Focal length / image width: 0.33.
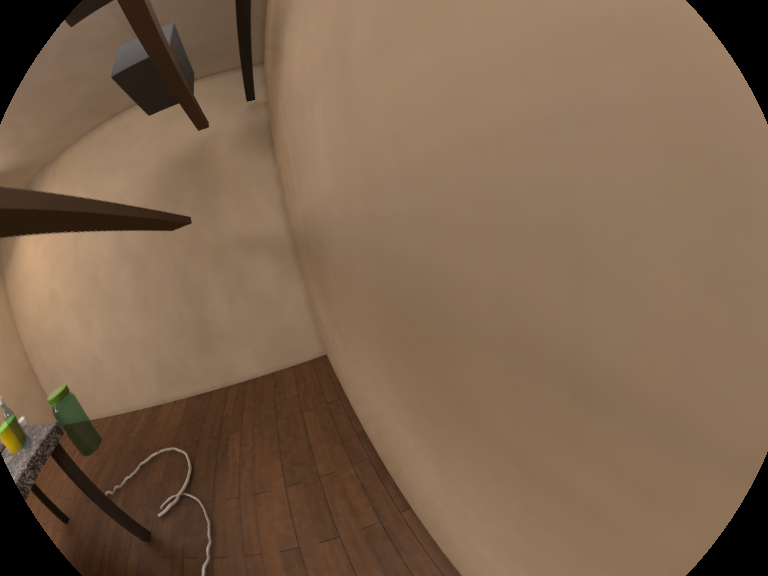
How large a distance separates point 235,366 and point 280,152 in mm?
1701

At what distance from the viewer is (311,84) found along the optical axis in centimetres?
30.5

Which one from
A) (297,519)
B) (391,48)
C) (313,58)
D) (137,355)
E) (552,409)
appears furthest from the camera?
(137,355)

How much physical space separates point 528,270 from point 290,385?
1969 millimetres

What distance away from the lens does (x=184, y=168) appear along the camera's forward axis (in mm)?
1342

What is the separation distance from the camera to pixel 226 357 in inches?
69.48

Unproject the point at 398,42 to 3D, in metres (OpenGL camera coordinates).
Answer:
(0.010, 0.162, -0.110)

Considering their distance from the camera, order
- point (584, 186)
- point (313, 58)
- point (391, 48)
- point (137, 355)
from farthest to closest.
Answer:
point (137, 355), point (313, 58), point (391, 48), point (584, 186)

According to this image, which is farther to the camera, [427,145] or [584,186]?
[427,145]

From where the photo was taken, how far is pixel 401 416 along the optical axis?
381mm

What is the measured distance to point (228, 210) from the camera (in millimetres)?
1576

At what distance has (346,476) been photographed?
0.94m

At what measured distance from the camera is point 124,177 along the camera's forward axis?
109.6 cm

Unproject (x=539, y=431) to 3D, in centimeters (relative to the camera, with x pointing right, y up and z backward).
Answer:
(8.9, -8.2, -10.8)

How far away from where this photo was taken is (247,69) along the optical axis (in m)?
0.96

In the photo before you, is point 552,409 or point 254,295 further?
point 254,295

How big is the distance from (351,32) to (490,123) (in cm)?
19.7

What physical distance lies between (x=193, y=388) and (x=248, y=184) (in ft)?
5.93

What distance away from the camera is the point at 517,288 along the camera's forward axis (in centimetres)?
10.7

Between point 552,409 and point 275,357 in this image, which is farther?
point 275,357

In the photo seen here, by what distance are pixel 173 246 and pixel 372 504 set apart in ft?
6.86

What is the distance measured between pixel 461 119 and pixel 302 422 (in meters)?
1.63

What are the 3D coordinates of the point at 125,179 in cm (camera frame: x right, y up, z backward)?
(-207.5, 87.1, -110.6)
